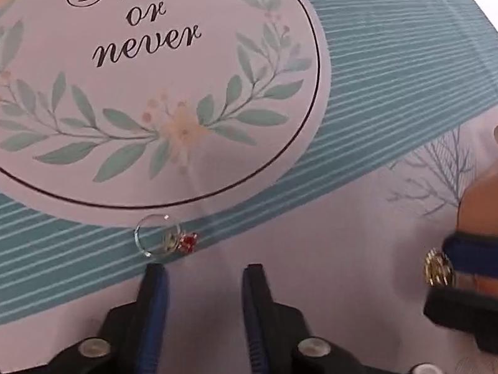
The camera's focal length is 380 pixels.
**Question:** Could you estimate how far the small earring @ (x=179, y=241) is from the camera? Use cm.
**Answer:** Looking through the camera, the small earring @ (x=179, y=241) is about 13.7cm away.

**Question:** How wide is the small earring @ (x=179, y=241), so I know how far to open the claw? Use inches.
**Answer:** The width across the small earring @ (x=179, y=241) works out to 0.7in.

